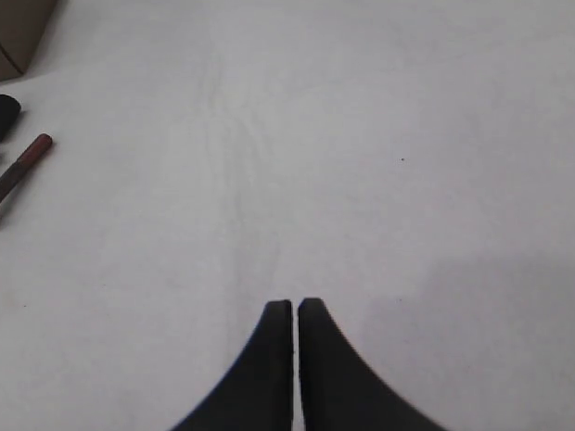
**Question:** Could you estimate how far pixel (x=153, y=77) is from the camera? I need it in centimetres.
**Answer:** Close to 34.5 centimetres.

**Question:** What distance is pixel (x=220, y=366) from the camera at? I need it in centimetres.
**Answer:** The camera is 20.7 centimetres from pixel (x=220, y=366).

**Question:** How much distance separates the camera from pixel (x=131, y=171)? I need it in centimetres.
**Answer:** Its depth is about 29.0 centimetres.

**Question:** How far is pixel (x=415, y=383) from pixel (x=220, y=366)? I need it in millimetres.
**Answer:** approx 83 millimetres

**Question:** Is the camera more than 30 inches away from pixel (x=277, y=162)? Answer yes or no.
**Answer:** No

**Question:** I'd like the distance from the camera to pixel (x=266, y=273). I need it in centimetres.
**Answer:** Depth: 22.9 centimetres.

